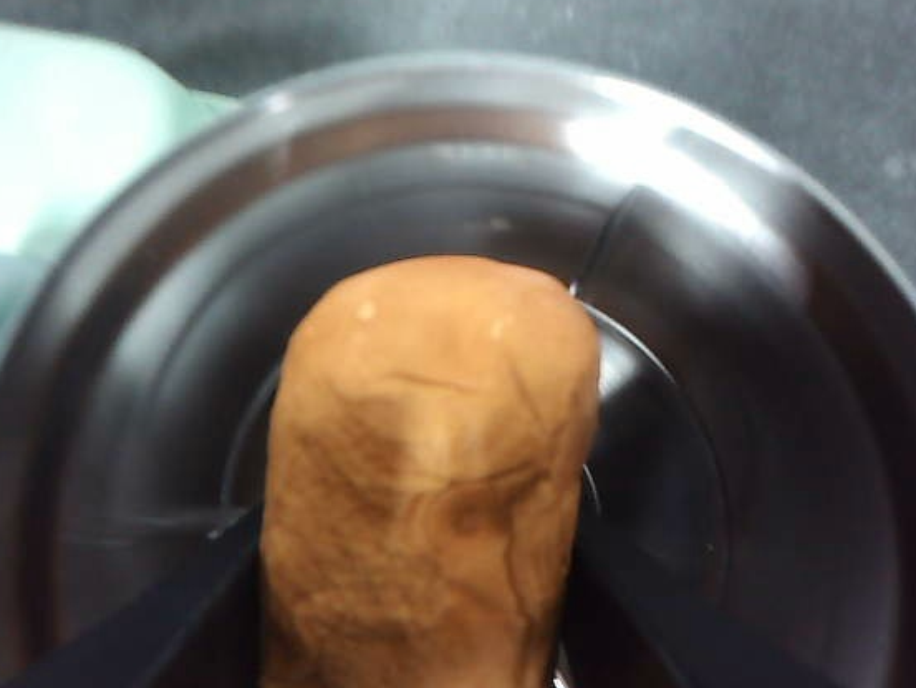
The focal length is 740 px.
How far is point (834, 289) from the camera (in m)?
0.11
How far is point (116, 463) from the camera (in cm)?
13.1
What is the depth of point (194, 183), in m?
0.13
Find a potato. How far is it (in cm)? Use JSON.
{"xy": [429, 496], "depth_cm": 9.1}
